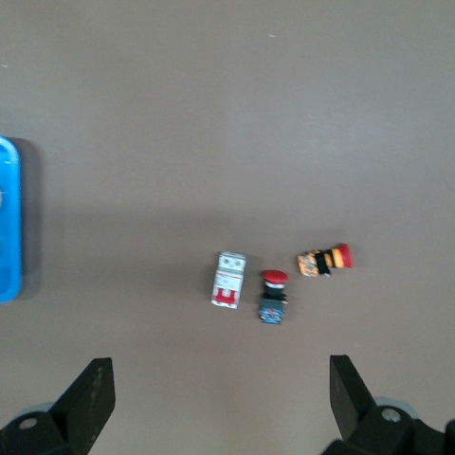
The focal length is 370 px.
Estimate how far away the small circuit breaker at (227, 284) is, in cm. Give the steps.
True size ≈ 7.8 cm
Opposite edges: (223, 306), (233, 253)
Size in the image = √((233 - 223)² + (306 - 253)²) = 54 px
Depth = focal length × true size / size in the image = 370 × 7.8 / 54 = 53.4 cm
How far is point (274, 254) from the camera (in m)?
0.57
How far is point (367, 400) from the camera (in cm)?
11.5
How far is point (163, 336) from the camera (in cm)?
60.6
